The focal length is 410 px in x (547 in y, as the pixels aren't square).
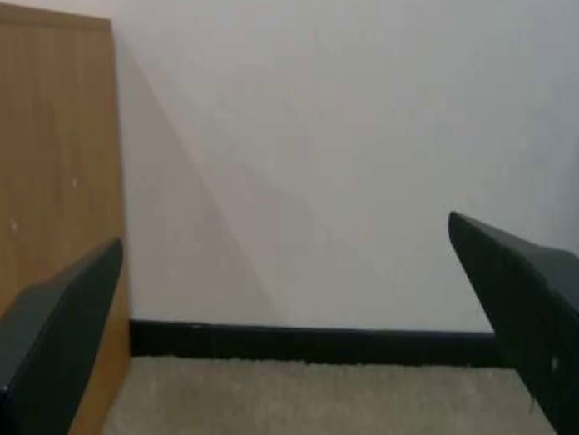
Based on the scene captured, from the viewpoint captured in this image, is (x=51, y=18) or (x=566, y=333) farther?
(x=51, y=18)

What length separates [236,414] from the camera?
2.106 ft

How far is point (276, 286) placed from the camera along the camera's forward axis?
720mm

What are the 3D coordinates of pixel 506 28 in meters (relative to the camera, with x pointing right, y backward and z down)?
(0.331, -0.639, -0.217)

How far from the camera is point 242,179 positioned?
2.205ft

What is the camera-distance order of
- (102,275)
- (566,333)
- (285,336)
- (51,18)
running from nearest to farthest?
(566,333)
(102,275)
(51,18)
(285,336)

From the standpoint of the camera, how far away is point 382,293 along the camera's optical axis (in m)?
0.73

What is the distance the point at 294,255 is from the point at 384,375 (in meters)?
0.23

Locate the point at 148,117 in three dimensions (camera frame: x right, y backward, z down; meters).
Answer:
(-0.231, -0.640, -0.122)

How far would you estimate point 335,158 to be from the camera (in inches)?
26.47

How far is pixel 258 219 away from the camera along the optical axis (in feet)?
2.26

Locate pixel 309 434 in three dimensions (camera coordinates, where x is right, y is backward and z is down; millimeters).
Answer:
(28, -621, 244)

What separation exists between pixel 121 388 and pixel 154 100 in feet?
1.20

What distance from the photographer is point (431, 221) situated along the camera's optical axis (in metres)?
0.70

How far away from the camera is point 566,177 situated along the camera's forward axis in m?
0.70

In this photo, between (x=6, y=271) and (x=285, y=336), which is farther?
(x=285, y=336)

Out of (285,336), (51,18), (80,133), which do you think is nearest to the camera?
(51,18)

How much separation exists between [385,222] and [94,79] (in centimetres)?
48.7

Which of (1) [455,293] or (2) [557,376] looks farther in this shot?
(1) [455,293]

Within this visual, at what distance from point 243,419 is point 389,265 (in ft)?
1.02

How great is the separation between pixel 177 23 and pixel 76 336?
586 millimetres

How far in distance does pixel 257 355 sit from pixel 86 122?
420 mm

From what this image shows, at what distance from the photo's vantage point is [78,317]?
9.5 centimetres
